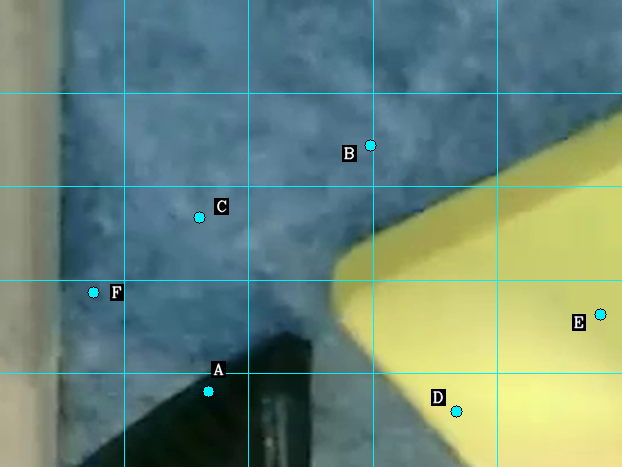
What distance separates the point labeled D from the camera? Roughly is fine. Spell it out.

one hundred ten millimetres

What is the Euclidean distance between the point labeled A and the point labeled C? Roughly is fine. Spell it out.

eighteen millimetres

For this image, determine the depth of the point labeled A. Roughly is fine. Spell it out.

one hundred eight millimetres

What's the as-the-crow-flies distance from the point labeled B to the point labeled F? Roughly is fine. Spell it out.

thirty-six millimetres

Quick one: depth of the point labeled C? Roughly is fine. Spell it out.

one hundred six millimetres

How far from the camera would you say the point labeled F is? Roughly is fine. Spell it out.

one hundred thirteen millimetres

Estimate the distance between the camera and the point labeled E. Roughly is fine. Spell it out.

one hundred one millimetres

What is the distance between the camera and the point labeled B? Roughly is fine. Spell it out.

ninety-nine millimetres

